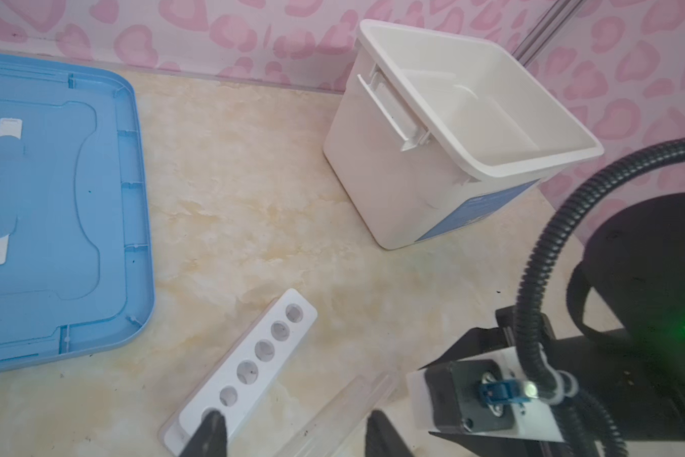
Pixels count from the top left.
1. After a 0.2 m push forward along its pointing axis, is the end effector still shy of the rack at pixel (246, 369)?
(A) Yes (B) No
B
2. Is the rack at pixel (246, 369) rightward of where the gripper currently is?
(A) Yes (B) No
B
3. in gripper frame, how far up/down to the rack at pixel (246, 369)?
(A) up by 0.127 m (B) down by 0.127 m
B
